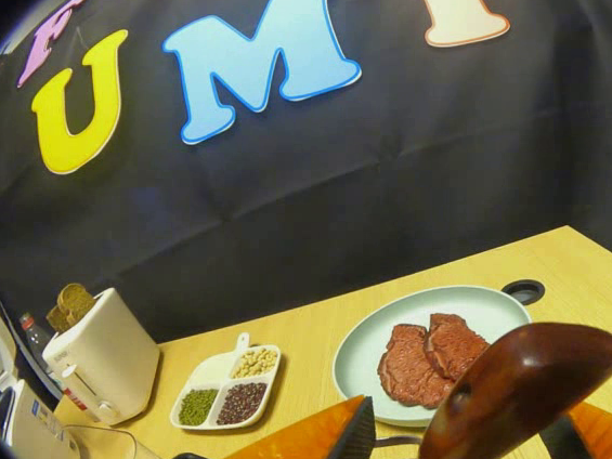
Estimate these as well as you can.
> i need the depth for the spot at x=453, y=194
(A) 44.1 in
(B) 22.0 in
B
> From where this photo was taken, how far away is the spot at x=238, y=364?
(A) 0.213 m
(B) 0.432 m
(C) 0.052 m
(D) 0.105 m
B
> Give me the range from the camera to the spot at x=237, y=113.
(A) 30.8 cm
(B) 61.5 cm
B
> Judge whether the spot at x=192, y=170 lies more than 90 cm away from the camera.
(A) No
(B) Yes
A
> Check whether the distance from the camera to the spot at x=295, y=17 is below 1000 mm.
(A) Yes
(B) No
A
